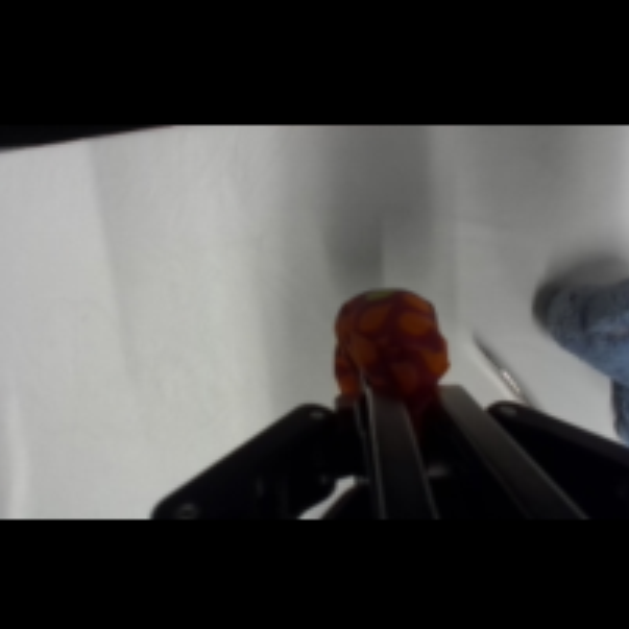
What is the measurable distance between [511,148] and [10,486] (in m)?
0.49

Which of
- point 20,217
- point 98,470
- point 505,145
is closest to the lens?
point 505,145

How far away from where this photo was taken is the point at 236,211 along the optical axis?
0.28 metres

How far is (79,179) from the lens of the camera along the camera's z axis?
11.21 inches

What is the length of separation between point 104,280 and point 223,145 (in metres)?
0.14

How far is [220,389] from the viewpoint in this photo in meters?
0.30

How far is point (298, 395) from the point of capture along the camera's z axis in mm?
299

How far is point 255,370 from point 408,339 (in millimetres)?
194

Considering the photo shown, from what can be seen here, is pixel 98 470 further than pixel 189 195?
Yes

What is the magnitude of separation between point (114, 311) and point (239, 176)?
14.5 cm

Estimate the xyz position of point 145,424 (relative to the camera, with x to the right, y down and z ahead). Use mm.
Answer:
(-141, 92, 312)

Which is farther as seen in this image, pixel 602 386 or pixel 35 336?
pixel 35 336

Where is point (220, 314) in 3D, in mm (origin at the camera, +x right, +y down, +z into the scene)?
(-73, 0, 293)

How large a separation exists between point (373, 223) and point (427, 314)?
0.15 meters

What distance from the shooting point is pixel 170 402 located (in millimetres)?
307

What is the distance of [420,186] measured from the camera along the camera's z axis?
27.0 cm

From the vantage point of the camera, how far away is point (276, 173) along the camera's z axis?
275mm

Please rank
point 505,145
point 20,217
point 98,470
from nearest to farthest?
point 505,145
point 20,217
point 98,470

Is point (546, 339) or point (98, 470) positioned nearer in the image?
point (546, 339)

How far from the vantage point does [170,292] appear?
29.4cm

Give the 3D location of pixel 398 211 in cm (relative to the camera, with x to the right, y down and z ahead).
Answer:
(6.0, -7.4, 27.3)

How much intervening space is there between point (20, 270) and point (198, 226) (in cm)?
15.0

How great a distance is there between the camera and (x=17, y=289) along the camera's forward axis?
30.2 centimetres
